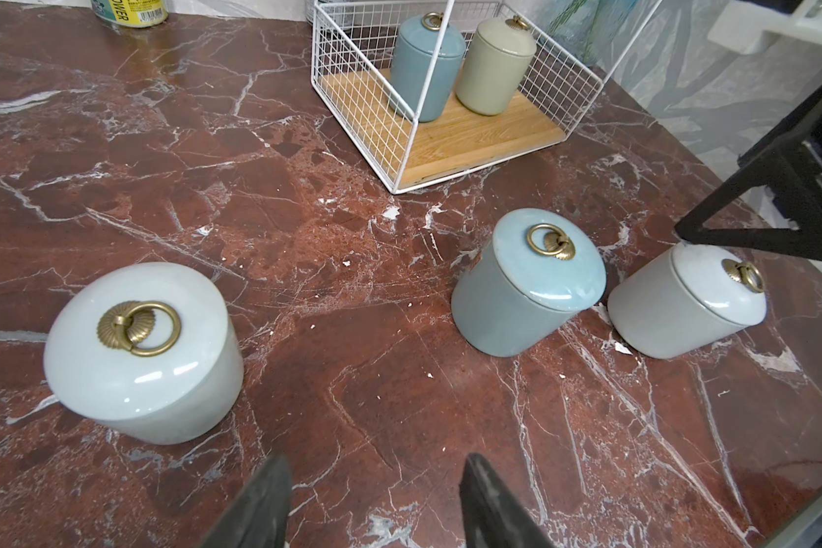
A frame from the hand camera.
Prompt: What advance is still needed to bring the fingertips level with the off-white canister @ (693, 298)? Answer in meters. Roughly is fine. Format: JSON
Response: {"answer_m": 0.16}

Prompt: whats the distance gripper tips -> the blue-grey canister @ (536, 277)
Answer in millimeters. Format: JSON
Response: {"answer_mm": 163}

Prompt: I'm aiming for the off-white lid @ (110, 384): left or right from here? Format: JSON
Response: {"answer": "left"}

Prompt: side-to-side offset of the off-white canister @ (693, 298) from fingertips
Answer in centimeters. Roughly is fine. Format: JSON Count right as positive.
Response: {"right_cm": 24}

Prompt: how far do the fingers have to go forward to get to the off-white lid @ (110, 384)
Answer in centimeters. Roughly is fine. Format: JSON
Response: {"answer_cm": 4}

